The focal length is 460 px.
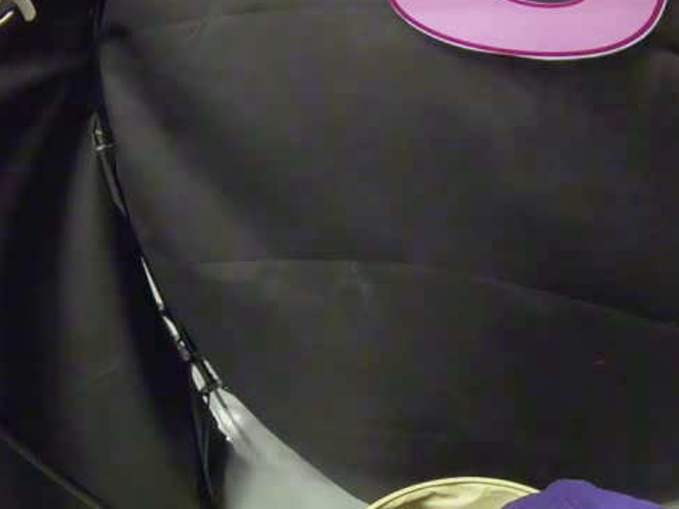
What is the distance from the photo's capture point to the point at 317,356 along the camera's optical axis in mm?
610

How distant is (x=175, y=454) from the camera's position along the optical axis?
0.653 meters

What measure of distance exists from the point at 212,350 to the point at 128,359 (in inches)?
5.42

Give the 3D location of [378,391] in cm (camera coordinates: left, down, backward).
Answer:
(-5.2, 22.2, -61.5)

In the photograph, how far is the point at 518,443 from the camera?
60.8 cm

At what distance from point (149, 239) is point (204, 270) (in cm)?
9.8

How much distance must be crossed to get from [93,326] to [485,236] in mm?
502

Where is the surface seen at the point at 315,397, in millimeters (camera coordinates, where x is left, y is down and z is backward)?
(44, 244, -662)

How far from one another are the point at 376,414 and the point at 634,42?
25.29 inches

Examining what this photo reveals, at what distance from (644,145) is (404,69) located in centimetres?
23.1

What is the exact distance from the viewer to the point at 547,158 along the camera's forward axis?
1.235ft

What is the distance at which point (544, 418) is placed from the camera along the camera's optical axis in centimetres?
55.8

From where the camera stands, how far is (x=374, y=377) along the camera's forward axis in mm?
599

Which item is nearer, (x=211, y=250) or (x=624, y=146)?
(x=624, y=146)

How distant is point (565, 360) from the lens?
1.604ft

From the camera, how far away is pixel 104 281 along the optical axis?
0.554 metres

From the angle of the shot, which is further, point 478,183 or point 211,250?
point 211,250

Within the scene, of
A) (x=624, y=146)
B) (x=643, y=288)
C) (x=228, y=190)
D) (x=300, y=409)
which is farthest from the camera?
(x=300, y=409)

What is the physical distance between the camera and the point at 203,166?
19.95 inches

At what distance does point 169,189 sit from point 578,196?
463 mm

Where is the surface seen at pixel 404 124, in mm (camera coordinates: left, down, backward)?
(-53, -141, -410)

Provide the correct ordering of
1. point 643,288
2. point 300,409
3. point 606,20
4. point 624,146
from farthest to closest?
1. point 300,409
2. point 643,288
3. point 624,146
4. point 606,20

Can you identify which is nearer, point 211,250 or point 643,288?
point 643,288
